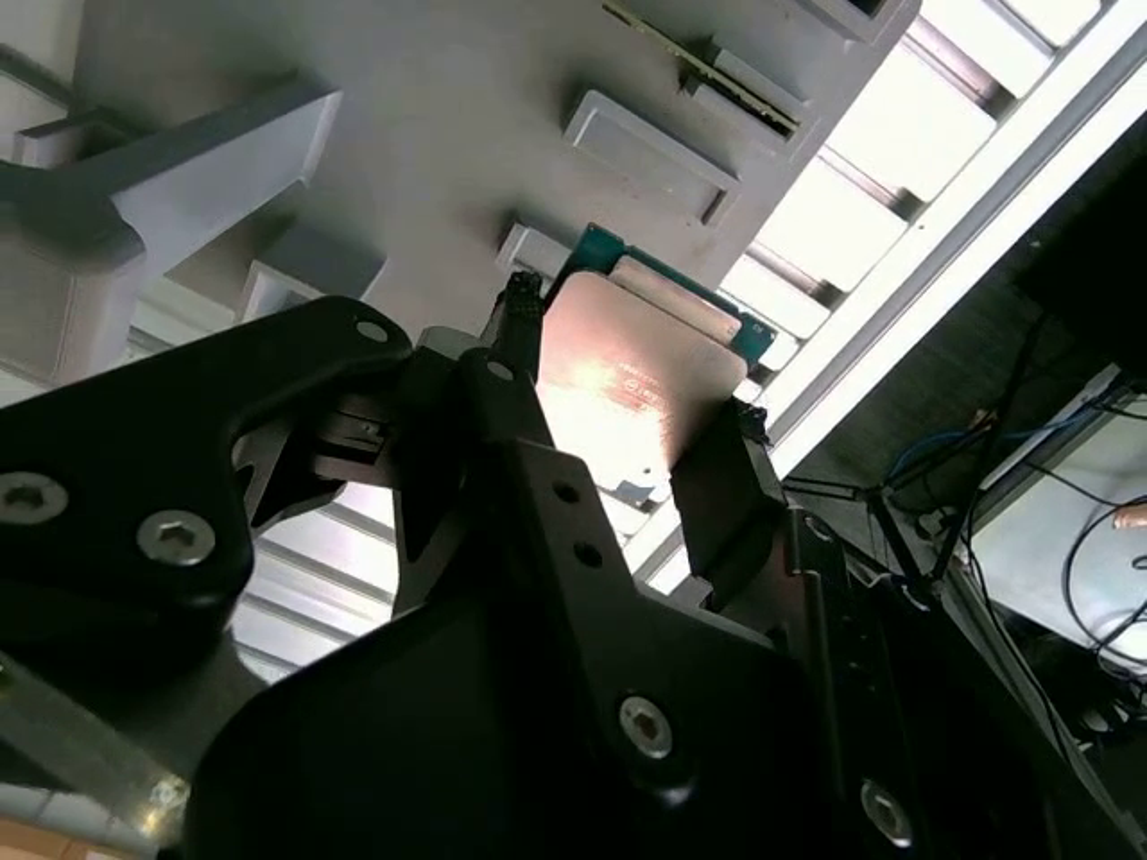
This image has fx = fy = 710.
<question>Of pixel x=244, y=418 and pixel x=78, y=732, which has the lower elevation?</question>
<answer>Pixel x=244, y=418</answer>
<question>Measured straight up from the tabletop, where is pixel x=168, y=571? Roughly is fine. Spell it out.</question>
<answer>Twenty centimetres</answer>
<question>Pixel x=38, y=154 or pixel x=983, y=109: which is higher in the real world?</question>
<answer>Pixel x=38, y=154</answer>
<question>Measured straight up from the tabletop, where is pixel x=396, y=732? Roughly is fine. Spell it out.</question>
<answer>Twenty-one centimetres</answer>
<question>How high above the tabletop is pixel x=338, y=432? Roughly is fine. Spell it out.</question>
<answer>Sixteen centimetres</answer>
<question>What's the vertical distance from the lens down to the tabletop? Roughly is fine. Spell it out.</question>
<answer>Twenty-four centimetres</answer>
